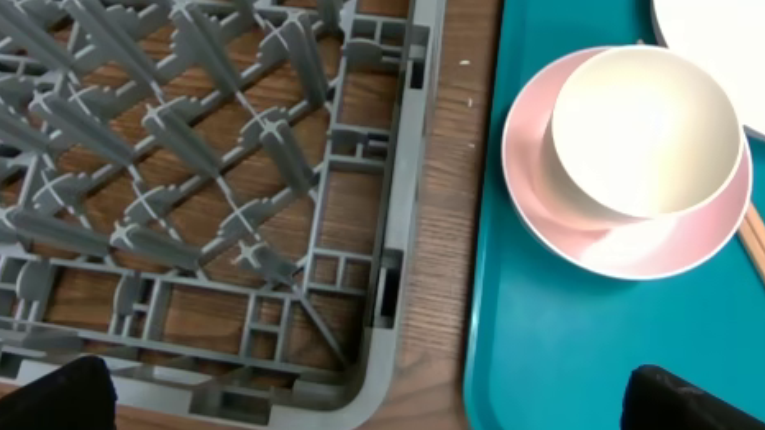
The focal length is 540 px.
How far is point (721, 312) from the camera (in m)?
0.28
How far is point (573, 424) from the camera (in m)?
0.27
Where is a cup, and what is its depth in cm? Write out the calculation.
Pixel: (644, 137)
Endpoints: (619, 48), (654, 219)
Apparent span = √((654 − 619)² + (219 − 48)²) = 175 px
True span ≈ 7.4 cm
Distance = focal length × true span ÷ apparent span = 540 × 7.4 ÷ 175 = 22.8 cm
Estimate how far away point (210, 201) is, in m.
0.31
